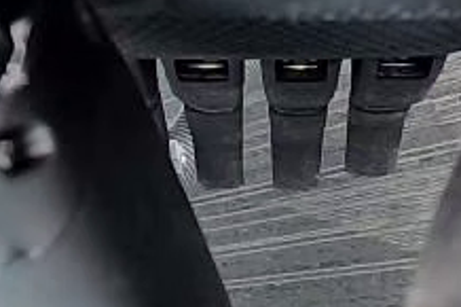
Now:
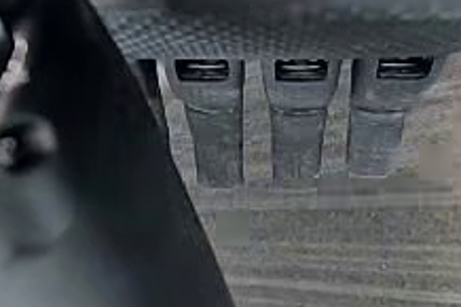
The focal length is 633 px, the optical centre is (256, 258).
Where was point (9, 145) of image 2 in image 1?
on the gripper
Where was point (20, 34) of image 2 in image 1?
on the gripper
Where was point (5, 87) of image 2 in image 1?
on the gripper
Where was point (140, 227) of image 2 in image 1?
on the gripper
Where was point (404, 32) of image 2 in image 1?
on the gripper
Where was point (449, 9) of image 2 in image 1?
on the gripper
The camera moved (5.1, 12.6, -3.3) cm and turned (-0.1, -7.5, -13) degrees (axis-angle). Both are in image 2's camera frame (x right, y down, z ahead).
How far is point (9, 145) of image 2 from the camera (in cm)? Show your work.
In image 1: it moves with the camera, so can't triangulate
Depth by eye ≈ 5.1 cm
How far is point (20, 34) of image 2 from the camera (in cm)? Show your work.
In image 1: it moves with the camera, so can't triangulate
Depth by eye ≈ 5.3 cm
